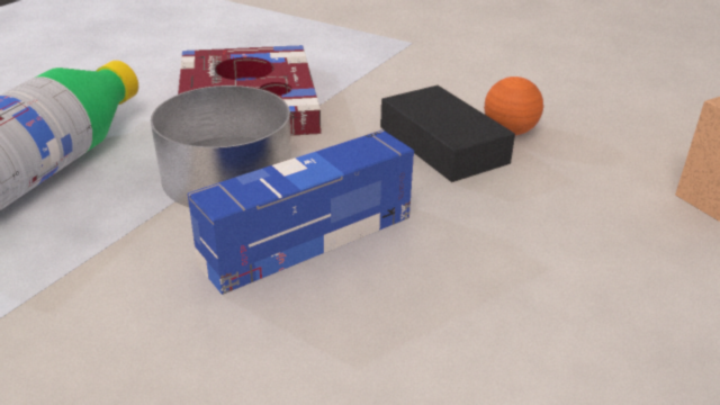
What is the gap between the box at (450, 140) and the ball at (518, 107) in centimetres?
1.0

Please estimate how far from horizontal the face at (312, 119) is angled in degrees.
90

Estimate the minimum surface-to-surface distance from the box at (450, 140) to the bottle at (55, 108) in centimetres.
17.9

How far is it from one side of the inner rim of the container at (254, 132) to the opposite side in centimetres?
8.4

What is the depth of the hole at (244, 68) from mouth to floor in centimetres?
1.9

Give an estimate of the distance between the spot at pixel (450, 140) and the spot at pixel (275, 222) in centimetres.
15.2

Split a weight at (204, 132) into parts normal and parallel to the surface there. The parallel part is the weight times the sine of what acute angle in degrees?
89

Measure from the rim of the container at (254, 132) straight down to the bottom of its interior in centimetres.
3.8

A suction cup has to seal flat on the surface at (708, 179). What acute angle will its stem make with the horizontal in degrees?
0

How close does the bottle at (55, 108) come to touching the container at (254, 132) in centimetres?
4.3

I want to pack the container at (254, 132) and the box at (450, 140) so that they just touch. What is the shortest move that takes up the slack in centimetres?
8.3

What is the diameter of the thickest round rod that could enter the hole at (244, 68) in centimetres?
4.8

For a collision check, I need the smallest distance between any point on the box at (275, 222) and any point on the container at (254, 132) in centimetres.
3.3

